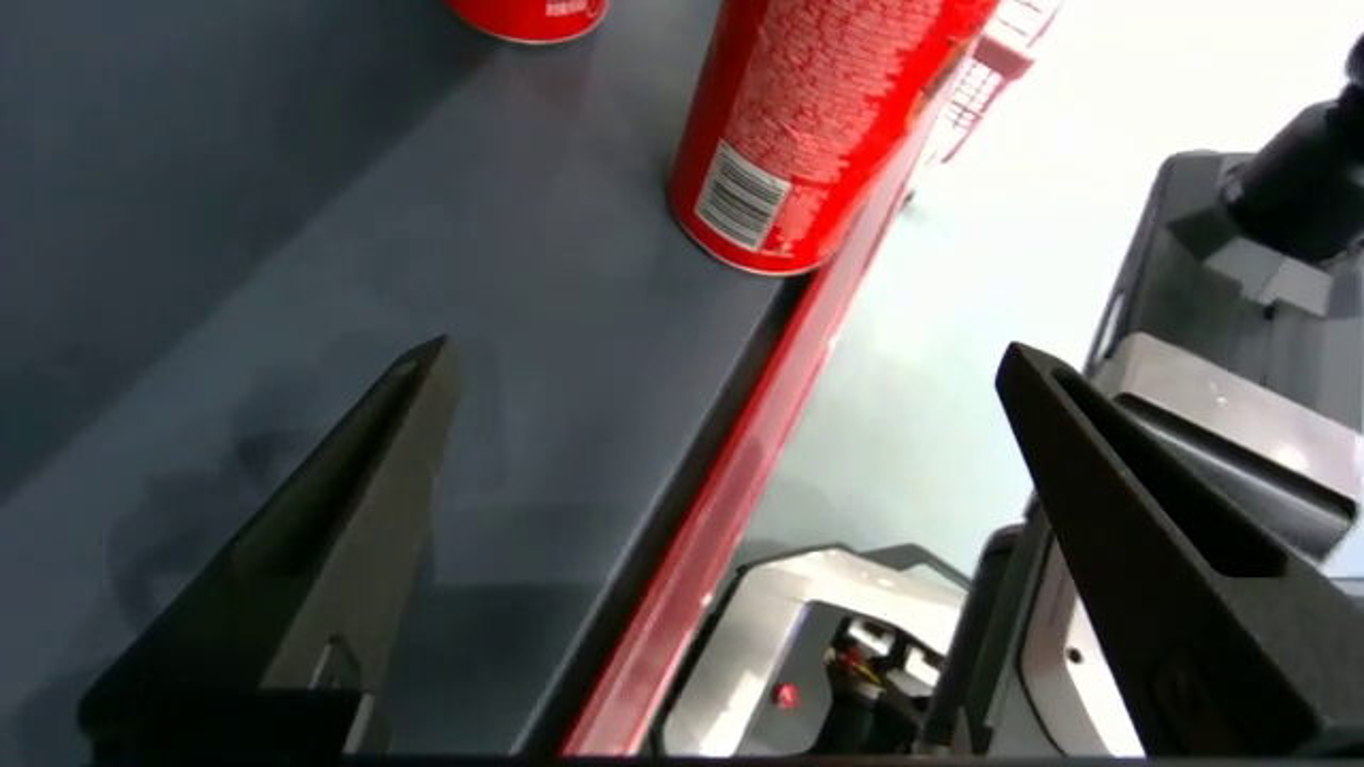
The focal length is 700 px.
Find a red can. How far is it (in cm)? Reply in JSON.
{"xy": [825, 71], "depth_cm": 17.5}
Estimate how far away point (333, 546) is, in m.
0.08
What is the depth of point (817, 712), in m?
0.92
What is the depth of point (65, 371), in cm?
18.4
